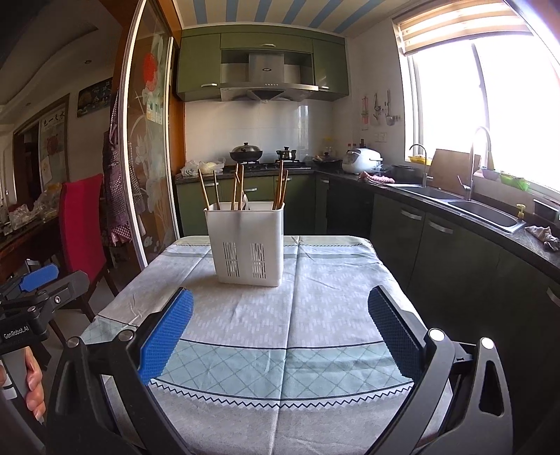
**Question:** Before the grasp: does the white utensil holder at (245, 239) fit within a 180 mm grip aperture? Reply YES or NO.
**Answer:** YES

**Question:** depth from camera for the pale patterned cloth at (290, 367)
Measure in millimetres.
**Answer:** approx. 243 mm

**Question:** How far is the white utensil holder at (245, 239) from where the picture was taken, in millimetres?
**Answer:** approx. 385 mm

